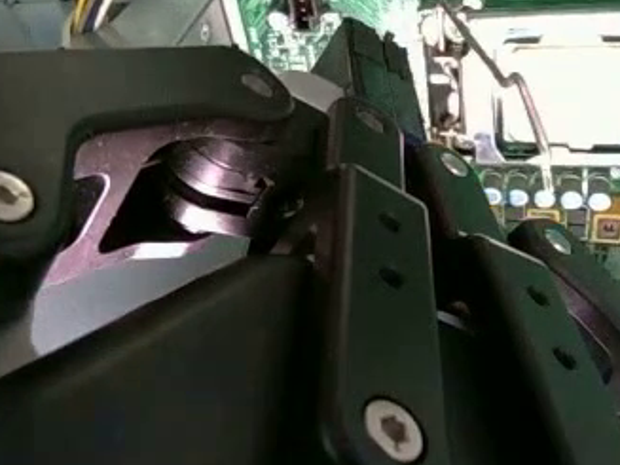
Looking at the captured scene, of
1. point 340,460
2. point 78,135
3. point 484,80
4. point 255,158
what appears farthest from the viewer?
point 484,80

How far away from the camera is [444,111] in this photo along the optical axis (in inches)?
8.20

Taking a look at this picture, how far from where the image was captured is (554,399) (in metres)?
0.084

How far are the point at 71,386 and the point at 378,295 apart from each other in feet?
0.116

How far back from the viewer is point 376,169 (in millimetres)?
118

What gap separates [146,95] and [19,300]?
0.117ft

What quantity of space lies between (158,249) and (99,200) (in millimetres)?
15

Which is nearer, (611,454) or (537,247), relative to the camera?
(611,454)

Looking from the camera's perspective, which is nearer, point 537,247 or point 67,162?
point 67,162

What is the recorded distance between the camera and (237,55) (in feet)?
0.403

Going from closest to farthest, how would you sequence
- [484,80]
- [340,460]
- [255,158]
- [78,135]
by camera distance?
1. [340,460]
2. [78,135]
3. [255,158]
4. [484,80]

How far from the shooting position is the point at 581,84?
7.40 inches

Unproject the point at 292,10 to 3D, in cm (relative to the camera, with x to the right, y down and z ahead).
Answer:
(-0.4, -5.6, 19.0)

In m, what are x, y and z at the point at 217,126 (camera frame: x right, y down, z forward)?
(-0.014, -0.016, 0.110)

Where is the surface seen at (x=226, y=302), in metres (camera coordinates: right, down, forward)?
(-0.009, 0.008, 0.083)

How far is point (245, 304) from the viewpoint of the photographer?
0.084 metres

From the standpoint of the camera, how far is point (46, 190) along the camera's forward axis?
0.078m

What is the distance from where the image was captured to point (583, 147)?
7.94 inches

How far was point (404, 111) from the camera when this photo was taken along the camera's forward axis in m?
0.148

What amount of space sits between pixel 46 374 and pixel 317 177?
59 mm

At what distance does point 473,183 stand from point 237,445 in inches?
3.24

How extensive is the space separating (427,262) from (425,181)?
1.38 inches

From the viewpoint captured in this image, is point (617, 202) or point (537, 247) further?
point (617, 202)
